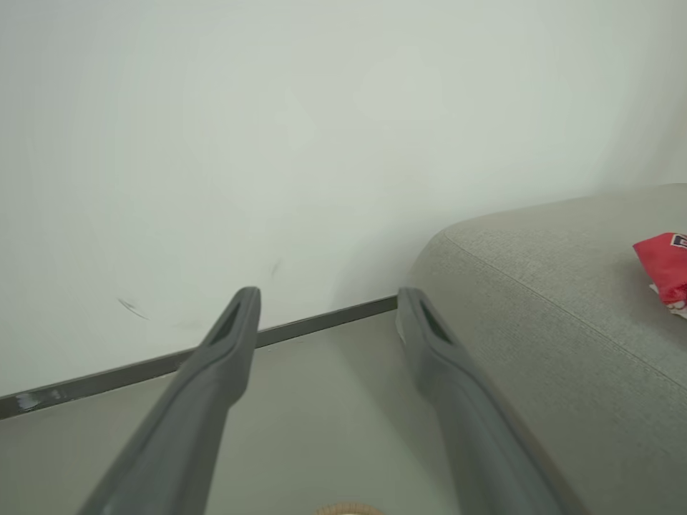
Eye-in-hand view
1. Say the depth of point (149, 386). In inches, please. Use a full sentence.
From where the picture was taken, point (149, 386) is about 27.1 inches away.
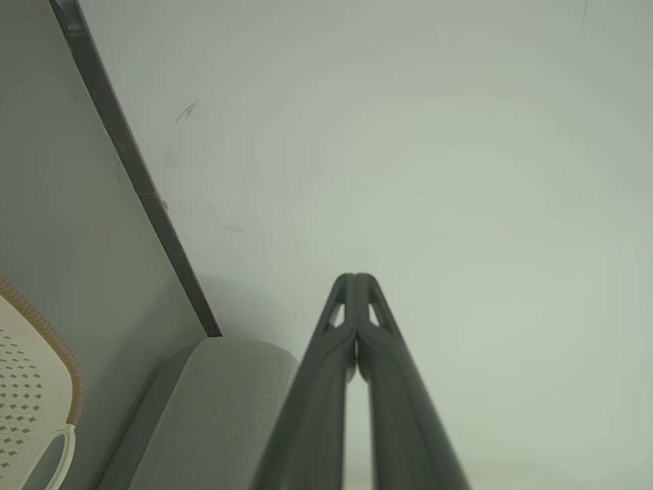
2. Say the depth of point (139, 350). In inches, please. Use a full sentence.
From where the picture was taken, point (139, 350) is about 32.5 inches away.
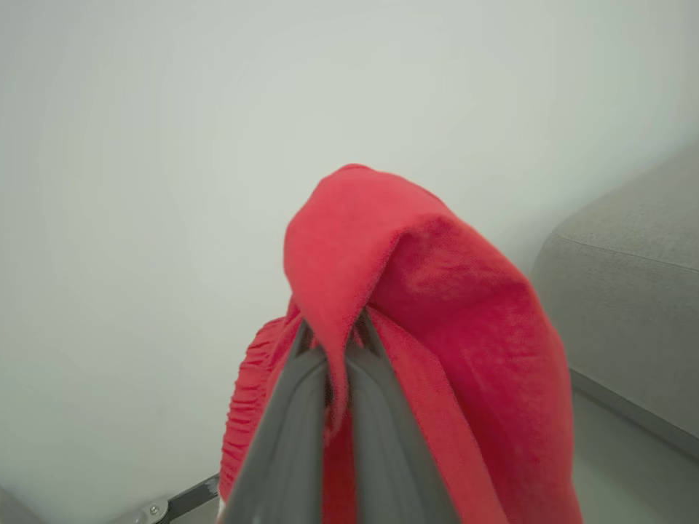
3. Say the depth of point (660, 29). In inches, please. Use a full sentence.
From where the picture was taken, point (660, 29) is about 31.7 inches away.
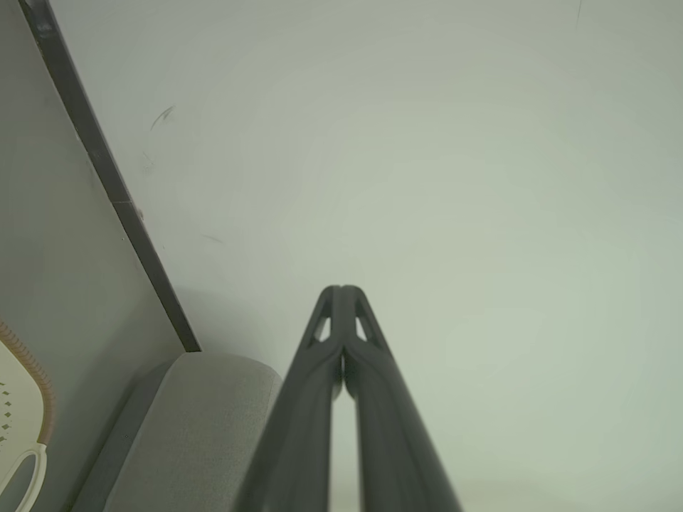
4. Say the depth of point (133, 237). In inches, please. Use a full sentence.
From where the picture was taken, point (133, 237) is about 29.4 inches away.
